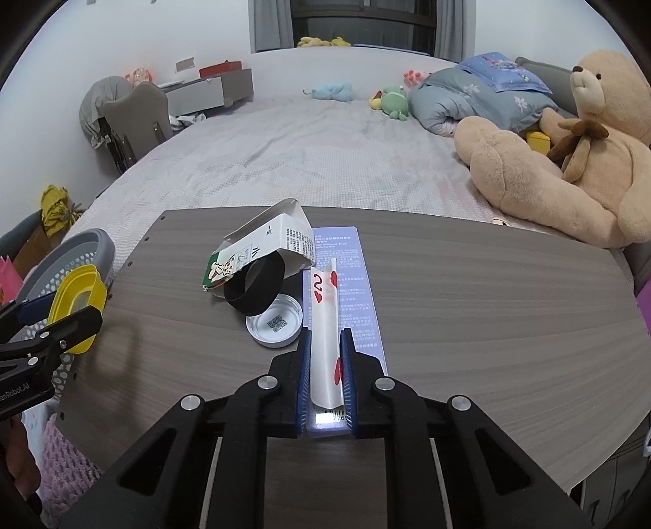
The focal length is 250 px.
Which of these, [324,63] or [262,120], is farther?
[324,63]

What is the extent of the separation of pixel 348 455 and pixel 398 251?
175 millimetres

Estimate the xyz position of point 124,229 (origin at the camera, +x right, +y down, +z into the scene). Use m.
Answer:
(-0.465, -0.099, 0.433)

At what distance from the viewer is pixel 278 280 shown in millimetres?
159

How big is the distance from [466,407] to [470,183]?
2.156 ft

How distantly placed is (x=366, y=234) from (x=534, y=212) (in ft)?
1.52

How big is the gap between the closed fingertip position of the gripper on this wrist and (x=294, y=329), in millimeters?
41

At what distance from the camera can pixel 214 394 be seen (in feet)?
0.46

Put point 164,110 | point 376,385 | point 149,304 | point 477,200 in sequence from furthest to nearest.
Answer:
point 164,110, point 477,200, point 149,304, point 376,385

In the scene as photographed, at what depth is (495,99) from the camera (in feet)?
2.07

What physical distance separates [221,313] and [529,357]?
0.833ft

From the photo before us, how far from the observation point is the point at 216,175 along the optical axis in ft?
1.84

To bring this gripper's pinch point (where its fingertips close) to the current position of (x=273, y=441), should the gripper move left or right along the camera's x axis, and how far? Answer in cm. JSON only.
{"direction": "left", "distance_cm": 3.2}

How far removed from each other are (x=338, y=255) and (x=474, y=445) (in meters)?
0.15

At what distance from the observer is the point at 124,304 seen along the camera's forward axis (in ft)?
0.61

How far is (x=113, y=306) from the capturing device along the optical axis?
0.18m

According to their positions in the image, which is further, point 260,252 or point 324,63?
point 324,63

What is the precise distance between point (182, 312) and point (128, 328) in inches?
2.41

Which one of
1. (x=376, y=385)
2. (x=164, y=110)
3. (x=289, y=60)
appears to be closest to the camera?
(x=376, y=385)

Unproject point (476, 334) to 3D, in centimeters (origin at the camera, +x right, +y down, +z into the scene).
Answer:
(11.7, 4.9, 16.4)

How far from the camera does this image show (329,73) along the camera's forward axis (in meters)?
1.22

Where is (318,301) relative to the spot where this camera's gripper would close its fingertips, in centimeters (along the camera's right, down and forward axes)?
(-0.5, -2.1, 0.5)

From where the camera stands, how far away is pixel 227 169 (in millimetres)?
580

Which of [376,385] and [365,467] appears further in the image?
[365,467]

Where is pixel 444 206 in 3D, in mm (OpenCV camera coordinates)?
(244, -136, 464)

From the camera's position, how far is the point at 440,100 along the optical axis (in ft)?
2.54

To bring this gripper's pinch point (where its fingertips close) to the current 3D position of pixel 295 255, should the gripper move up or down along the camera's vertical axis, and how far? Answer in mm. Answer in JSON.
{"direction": "up", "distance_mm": 47}
